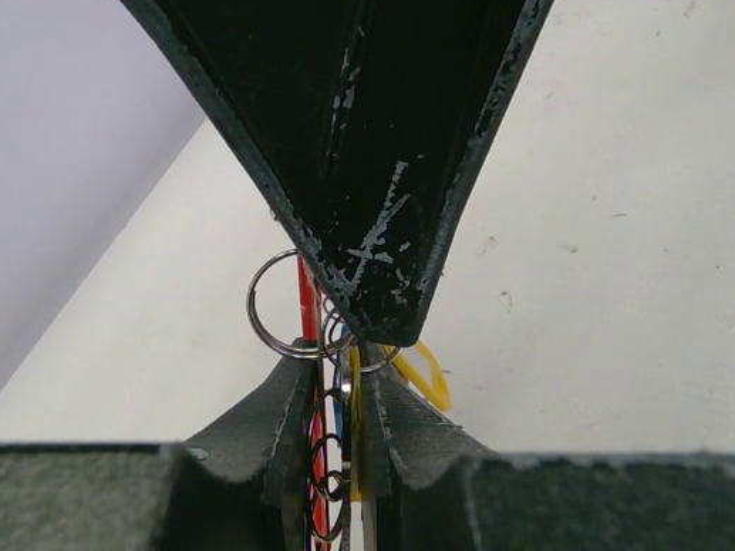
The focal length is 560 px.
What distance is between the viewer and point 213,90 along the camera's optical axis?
8.3 cm

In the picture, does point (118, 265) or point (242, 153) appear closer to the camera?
point (242, 153)

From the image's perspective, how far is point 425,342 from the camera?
1.046 feet

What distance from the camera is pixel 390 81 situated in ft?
0.284

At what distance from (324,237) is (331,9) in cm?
3.6

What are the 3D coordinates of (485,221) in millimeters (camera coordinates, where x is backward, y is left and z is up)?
(-351, -73, 33)

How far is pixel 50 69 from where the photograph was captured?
0.580 metres

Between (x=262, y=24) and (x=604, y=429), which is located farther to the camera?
(x=604, y=429)

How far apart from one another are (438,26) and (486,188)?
29.3cm

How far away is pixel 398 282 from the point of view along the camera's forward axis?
4.06 inches

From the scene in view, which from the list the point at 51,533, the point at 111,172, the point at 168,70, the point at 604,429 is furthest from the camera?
the point at 168,70

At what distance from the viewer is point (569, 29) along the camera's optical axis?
426mm

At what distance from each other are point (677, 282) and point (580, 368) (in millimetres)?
60

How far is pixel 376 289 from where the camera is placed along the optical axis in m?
0.104

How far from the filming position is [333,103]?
8.8 cm

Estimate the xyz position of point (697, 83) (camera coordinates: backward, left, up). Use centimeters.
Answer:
(-33.2, -19.1, 11.2)

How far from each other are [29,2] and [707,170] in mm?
633
